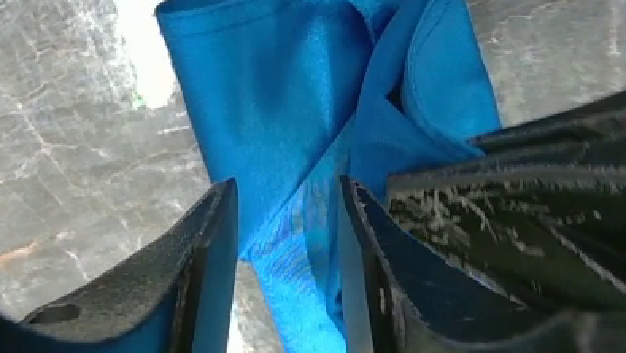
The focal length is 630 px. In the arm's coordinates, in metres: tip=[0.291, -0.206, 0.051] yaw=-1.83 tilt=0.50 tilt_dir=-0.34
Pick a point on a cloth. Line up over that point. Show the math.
Cloth: at (324, 69)
Where the gripper would land: (284, 154)
Offset right in the image ≈ 0.011 m
Offset up in the image ≈ 0.026 m
Image right, in the arm's axes = (cos(yaw), sin(yaw)) = (cos(-1.83), sin(-1.83)) = (-0.256, -0.967)
Image up, in the arm's axes = (-sin(yaw), cos(yaw)) = (0.967, -0.256)
Move = offset right · image right + offset up · image up = 0.011 · (-0.256, -0.967) + 0.026 · (0.967, -0.256) = (0.022, -0.017) m
Goal = tip + move = (0.291, -0.206) + (0.022, -0.017) = (0.313, -0.223) m
Distance to move = √(0.022² + (-0.017)²) = 0.028 m
Lined up to begin with (within 0.02 m)? 0.028 ≥ 0.02, so no
